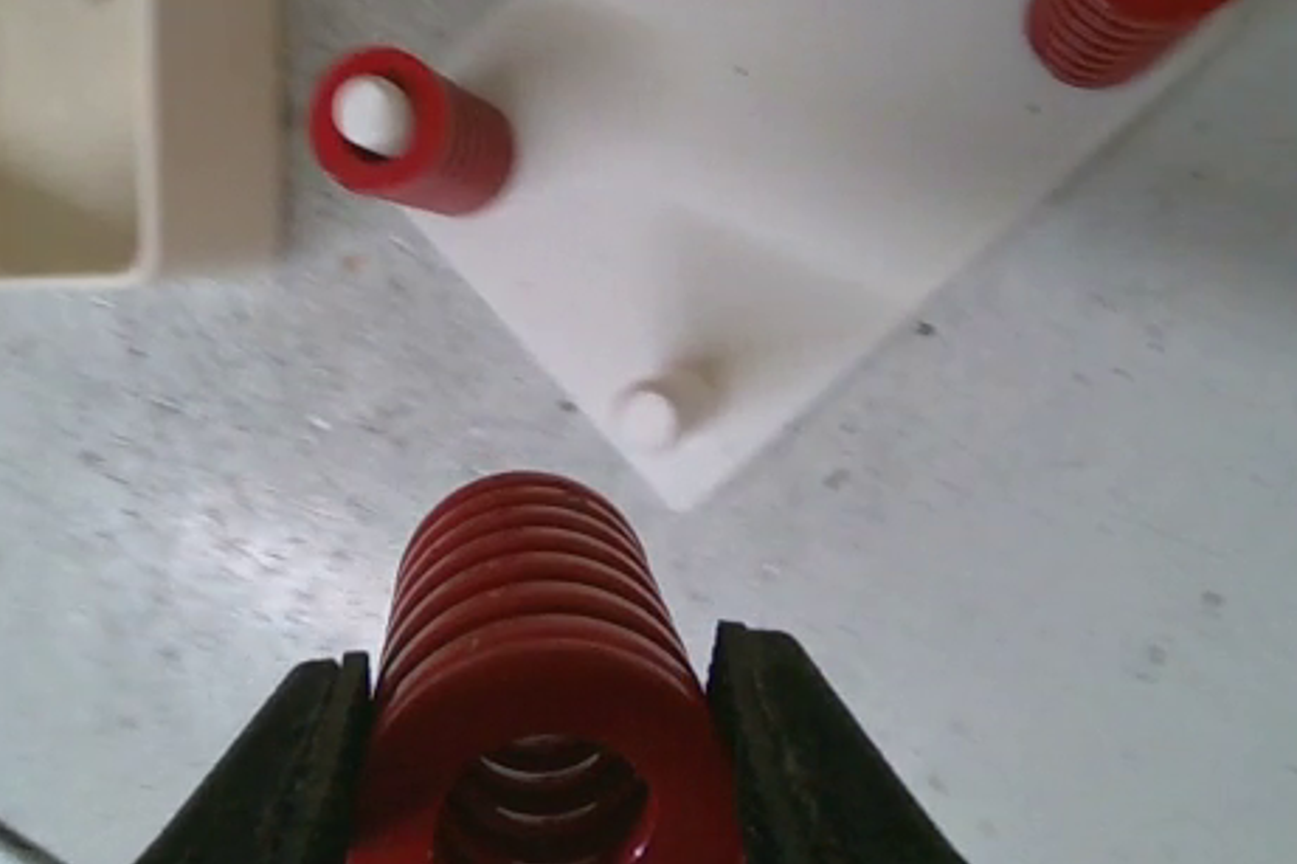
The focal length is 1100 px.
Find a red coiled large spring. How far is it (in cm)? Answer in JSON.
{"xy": [544, 831], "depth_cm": 9.2}
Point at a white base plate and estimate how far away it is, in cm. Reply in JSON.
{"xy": [769, 83], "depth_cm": 26.1}
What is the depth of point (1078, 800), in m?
0.246
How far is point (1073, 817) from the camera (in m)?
0.246
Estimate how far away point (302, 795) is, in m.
0.068
